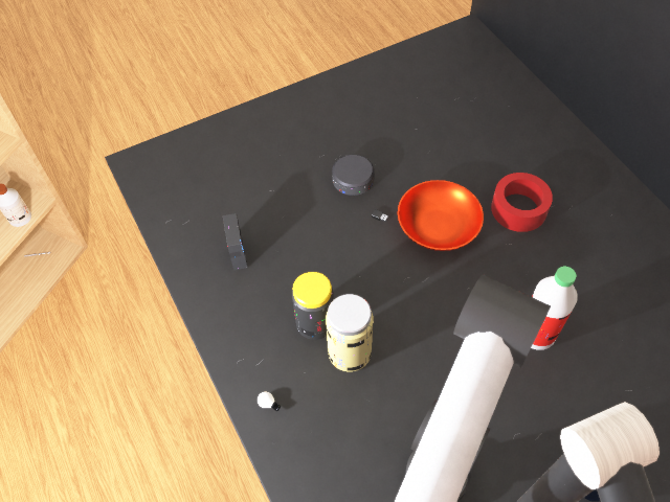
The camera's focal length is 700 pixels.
Operator: How much more distant from the viewpoint is the can at (353, 175) than the jar at (312, 303)? Measure in cm.
Robot: 26 centimeters
Operator: How far is the can at (353, 175) to the jar at (312, 303)? Measure in cm.
Robot: 36 centimeters
Operator: Let me check the distance from the surface at (236, 260) to the box at (235, 242). Measure in cm.
Robot: 5 centimeters
Operator: Distance of the surface at (370, 65) relative to the surface at (532, 223)? Measure in cm.
Robot: 56 centimeters
Operator: Camera-to-surface at (377, 242) range? Measure in cm.
Robot: 136 centimeters
